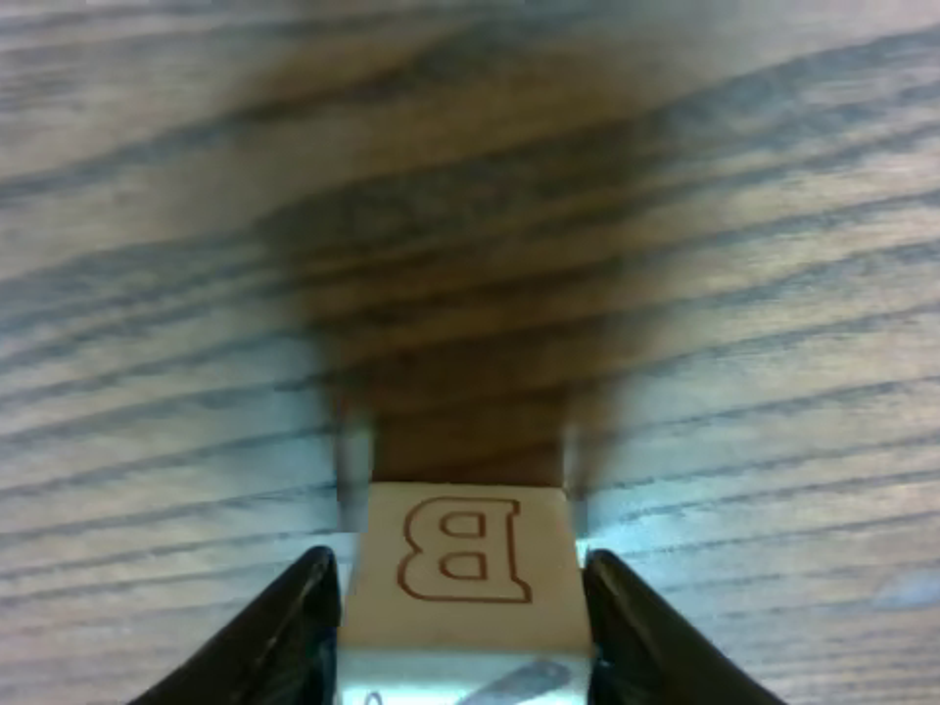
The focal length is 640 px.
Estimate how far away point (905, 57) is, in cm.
7.2
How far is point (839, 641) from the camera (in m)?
0.114
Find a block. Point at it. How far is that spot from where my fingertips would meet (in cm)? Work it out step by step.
Where the fingertips would meet: pixel (455, 583), depth ~ 9.5 cm
Block: pixel (465, 625), depth ~ 7.6 cm
Forward = object depth - fingertip depth = 7.6 - 9.5 = -1.9 cm
Right of the fingertips ~ 0.1 cm
Down from the fingertips ~ -0.2 cm
Straight-line distance = sqrt(forward**2 + right**2 + down**2) = sqrt((-1.9)**2 + 0.1**2 + (-0.2)**2) = 1.9 cm
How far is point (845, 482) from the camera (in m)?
0.098
